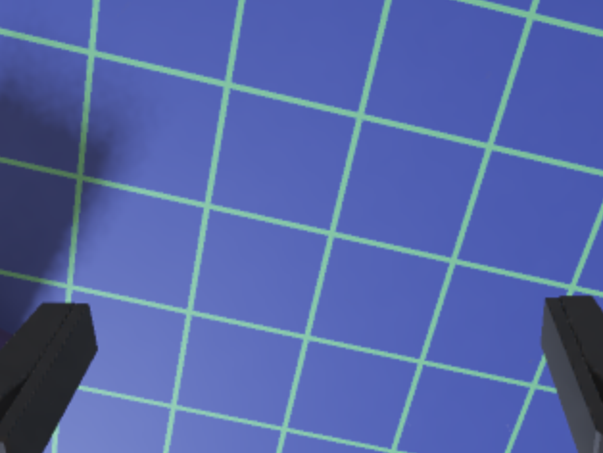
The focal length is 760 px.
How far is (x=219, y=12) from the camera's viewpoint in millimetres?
168

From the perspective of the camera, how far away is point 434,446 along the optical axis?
213 mm

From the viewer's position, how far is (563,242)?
0.183m

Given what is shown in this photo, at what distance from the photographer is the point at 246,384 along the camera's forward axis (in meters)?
0.211

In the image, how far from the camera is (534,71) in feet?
0.544

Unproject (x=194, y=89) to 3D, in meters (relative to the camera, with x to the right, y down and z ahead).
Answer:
(-0.024, -0.032, 0.177)

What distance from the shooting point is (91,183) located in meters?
0.190

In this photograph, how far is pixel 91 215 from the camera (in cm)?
19.4

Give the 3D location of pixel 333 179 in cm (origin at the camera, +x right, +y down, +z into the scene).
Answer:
(0.8, -1.1, 18.2)

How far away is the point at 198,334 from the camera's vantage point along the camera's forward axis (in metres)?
0.205

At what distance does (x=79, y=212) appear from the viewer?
0.193 meters
